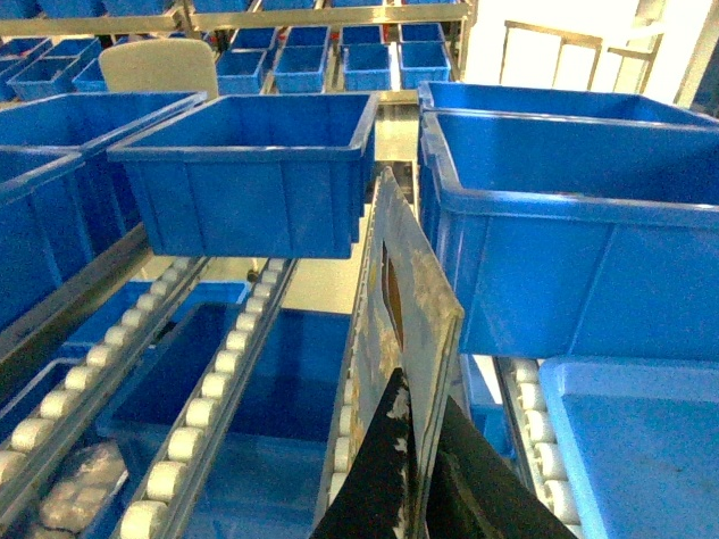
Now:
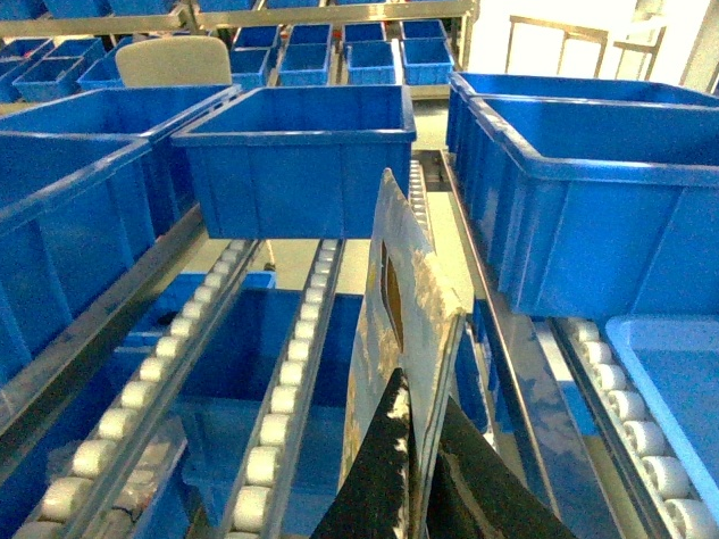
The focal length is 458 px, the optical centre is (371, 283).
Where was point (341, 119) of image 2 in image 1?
[309, 129]
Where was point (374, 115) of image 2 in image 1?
[343, 128]
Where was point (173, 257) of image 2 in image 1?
[108, 276]
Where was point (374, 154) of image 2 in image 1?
[318, 172]
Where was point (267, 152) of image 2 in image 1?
[207, 168]
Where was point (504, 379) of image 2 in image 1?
hidden
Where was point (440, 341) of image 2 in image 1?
on the gripper
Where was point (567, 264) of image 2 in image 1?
[494, 302]
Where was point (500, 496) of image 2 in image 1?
on the gripper
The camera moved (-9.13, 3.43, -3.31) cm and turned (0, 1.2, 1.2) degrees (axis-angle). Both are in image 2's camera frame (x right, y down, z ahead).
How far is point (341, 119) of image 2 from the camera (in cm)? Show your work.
In image 1: (309, 129)
Lens distortion: small
Corrected for the turn = (309, 129) rotated by (0, -1.2, -1.2) degrees = (296, 130)
Disparity in x = 296 − 341 = -45 px
Pixels from centre = 296 − 371 = -75 px
Depth = (focal length × move right − pixels from centre × move ahead) ÷ disparity = (458 × (-9.13) − (-75) × (-3.31)) ÷ (-45) = (-4181.54 − 248.25) ÷ (-45) = -4429.79 ÷ (-45) = 98.4 cm
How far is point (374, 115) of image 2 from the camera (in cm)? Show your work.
In image 1: (343, 128)
Lens distortion: small
Corrected for the turn = (343, 128) rotated by (0, -1.2, -1.2) degrees = (330, 128)
Disparity in x = 330 − 374 = -44 px
Pixels from centre = 330 − 371 = -41 px
Depth = (focal length × move right − pixels from centre × move ahead) ÷ disparity = (458 × (-9.13) − (-41) × (-3.31)) ÷ (-44) = (-4181.54 − 135.71) ÷ (-44) = -4317.25 ÷ (-44) = 98.1 cm
